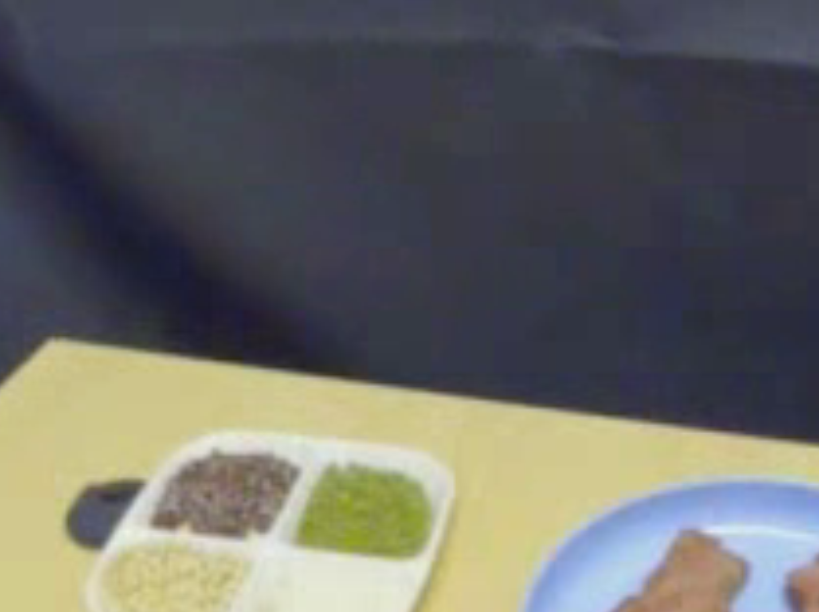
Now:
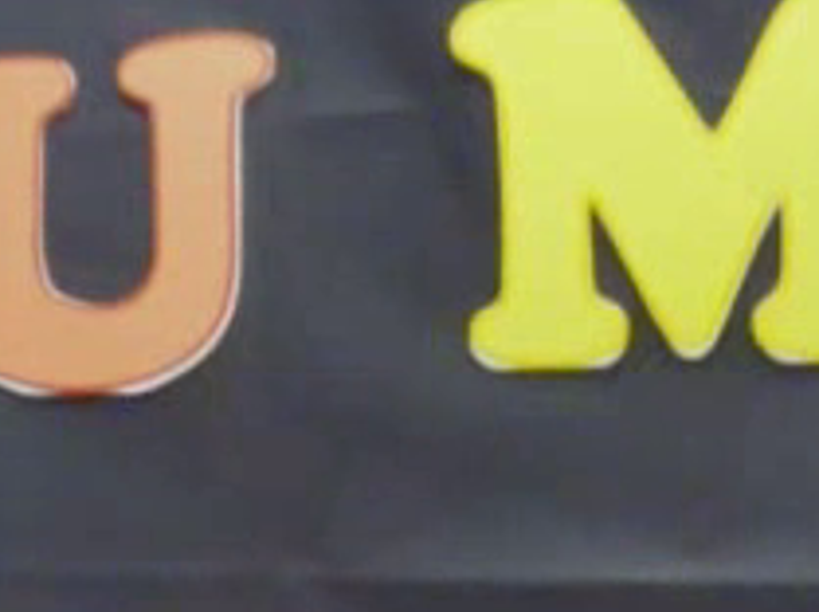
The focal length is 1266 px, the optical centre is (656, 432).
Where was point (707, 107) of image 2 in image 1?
out of view
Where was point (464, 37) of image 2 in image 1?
out of view
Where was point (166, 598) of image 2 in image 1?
[384, 90]
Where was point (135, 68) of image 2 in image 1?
out of view
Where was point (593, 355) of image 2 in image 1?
out of view
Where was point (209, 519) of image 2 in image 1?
out of view
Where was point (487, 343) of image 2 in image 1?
out of view
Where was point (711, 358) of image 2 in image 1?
out of view
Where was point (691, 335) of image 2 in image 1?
out of view
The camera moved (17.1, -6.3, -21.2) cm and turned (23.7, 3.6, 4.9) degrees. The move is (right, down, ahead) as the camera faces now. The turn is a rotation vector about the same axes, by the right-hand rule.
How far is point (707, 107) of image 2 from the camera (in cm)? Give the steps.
Match in image 1: out of view, so can't triangulate
Depth ≈ 83.6 cm
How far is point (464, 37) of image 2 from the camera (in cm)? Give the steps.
Match in image 1: out of view, so can't triangulate
Depth ≈ 83.4 cm
